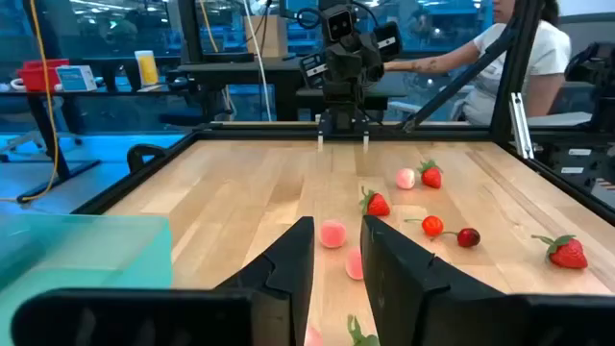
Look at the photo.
(1) Please find the distance between the pale pink fruit @ (333,229) and the gripper's fingertips.
Solution: 266 mm
